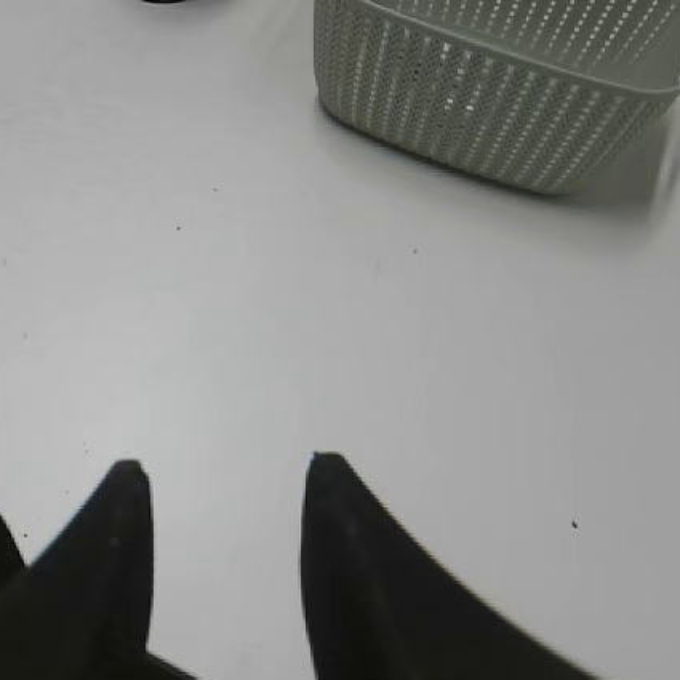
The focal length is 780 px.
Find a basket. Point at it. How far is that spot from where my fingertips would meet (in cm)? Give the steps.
Where the fingertips would meet: pixel (232, 520), depth ≈ 12.1 cm
Basket: pixel (527, 95), depth ≈ 39.7 cm
Forward = object depth - fingertip depth = 39.7 - 12.1 = 27.6 cm
Right of the fingertips ≈ 14.5 cm
Down from the fingertips ≈ -15.6 cm
Total distance = √(forward² + right² + down²) = √(27.6² + 14.5² + (-15.6)²) = 34.9 cm
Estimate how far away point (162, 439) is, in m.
0.355
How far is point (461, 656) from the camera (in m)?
0.070
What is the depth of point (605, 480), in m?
0.361
